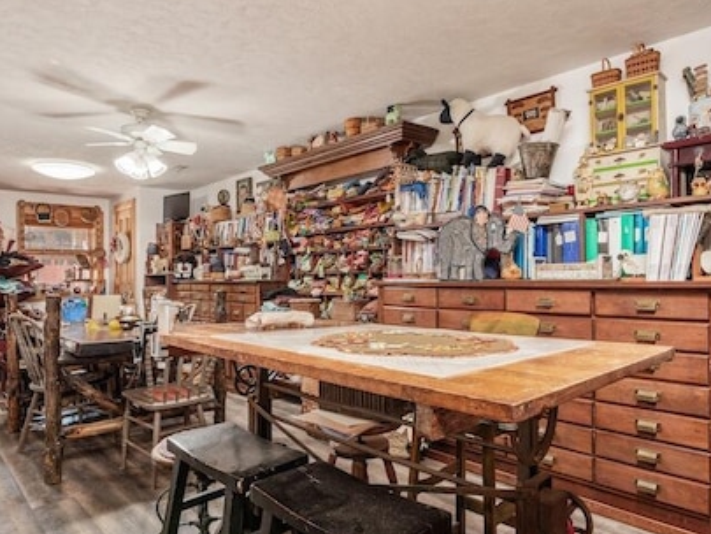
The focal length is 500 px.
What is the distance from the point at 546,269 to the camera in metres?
2.68

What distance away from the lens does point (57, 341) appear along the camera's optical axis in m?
2.93

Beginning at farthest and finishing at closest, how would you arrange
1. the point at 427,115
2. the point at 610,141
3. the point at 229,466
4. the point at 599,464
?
the point at 427,115
the point at 610,141
the point at 599,464
the point at 229,466

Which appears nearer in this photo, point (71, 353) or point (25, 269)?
point (71, 353)

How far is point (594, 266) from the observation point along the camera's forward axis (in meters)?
2.49

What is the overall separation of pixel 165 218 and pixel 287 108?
3704 millimetres

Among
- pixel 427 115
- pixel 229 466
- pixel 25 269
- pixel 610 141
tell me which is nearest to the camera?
pixel 229 466

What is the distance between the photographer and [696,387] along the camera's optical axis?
2108 mm

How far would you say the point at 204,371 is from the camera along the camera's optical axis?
337cm

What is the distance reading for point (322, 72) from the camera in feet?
10.4

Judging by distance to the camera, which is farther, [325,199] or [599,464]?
[325,199]

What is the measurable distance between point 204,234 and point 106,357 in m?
3.31

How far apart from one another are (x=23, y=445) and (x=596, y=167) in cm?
407

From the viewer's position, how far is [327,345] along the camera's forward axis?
1542 mm

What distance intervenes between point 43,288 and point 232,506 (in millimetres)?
6984

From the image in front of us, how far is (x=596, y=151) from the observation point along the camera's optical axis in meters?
2.78

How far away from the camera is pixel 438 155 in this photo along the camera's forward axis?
3.52 metres

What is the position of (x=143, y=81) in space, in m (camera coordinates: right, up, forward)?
(-1.37, 1.19, 3.29)

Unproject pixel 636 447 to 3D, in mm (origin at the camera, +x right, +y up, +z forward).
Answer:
(1286, -825, 2262)

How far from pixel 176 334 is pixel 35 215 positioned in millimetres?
6694

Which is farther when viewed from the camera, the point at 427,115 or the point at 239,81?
the point at 427,115

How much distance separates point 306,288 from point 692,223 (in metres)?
3.22

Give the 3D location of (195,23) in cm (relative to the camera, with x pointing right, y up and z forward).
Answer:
(-80, 122, 257)
